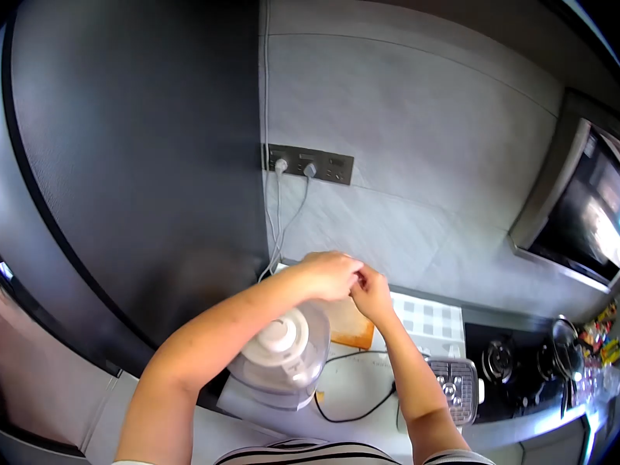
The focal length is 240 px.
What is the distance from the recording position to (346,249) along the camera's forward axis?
0.823m

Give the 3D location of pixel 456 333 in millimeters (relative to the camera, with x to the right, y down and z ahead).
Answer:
(577, 384, 743)

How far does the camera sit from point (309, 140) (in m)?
0.592

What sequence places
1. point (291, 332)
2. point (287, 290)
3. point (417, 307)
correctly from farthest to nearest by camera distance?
point (417, 307) → point (291, 332) → point (287, 290)

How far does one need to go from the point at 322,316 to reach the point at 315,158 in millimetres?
409

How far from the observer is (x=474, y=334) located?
745 mm

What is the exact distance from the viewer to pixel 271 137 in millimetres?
610

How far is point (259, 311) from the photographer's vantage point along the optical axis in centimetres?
27.0

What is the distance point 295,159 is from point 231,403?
2.437 feet

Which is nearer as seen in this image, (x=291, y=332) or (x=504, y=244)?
(x=291, y=332)

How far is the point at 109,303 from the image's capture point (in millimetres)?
242

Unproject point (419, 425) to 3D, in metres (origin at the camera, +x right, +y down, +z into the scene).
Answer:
(0.191, 0.322, 0.273)

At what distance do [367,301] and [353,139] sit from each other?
15.31 inches

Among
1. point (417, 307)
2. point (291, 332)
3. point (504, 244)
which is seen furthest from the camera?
point (417, 307)

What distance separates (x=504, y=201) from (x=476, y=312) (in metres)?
0.515

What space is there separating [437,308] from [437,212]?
0.436 m

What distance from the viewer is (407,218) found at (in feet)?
2.218

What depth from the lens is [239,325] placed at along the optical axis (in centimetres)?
25.8

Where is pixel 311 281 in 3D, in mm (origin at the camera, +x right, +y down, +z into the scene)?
(2, 62, 297)

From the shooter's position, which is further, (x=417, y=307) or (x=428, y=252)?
(x=417, y=307)

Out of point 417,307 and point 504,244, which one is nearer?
point 504,244

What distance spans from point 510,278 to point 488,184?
0.460m

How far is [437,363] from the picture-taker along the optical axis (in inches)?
22.11
